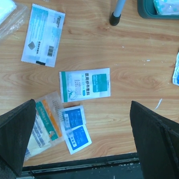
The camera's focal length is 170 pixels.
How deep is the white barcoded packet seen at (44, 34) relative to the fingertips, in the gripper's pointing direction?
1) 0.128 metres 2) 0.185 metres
2) 0.185 metres
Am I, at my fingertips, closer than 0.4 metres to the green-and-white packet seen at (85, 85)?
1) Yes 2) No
1) Yes
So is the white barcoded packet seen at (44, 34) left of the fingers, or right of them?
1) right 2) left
2) left
